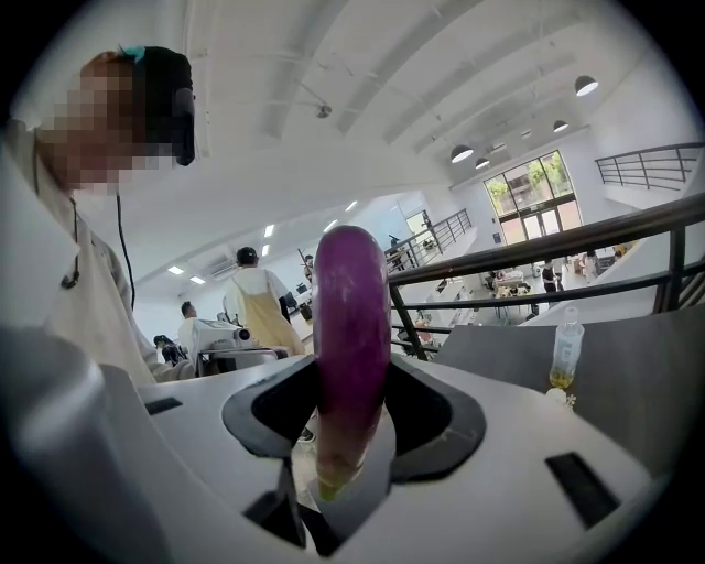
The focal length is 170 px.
**how much behind pixel (x=415, y=155) is pixel (x=467, y=199)
Report lengths in feet.**
About 3.3 ft.

**Where along the depth axis is pixel (x=492, y=361), counting from the camera? Report lengths in feet.**
1.3 ft, roughly.

**Depth of pixel (x=301, y=192) from the viewer? Report lengths in feet.**
Roughly 7.8 ft.

